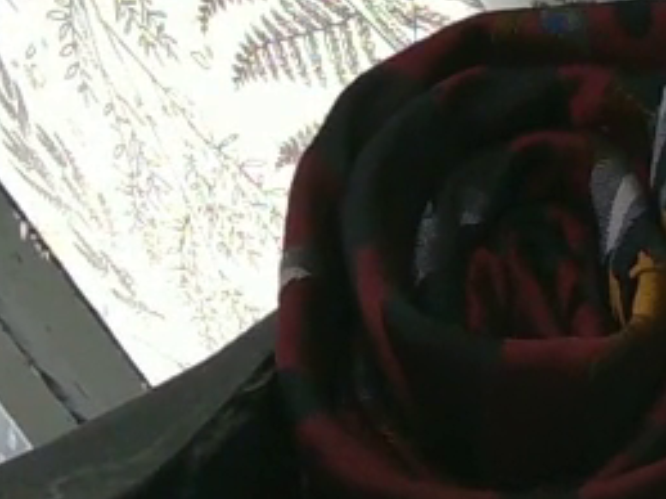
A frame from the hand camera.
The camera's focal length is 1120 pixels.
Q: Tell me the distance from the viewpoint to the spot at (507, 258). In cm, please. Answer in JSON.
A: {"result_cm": 13.1}
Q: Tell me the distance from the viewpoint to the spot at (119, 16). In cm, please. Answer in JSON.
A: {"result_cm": 24.2}
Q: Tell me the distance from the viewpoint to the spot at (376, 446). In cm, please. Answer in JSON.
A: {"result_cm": 11.4}
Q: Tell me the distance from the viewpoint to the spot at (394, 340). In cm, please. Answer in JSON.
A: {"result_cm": 11.5}
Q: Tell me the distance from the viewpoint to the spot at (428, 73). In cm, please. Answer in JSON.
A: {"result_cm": 14.0}
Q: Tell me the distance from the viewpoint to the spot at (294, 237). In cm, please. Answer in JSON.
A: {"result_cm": 13.1}
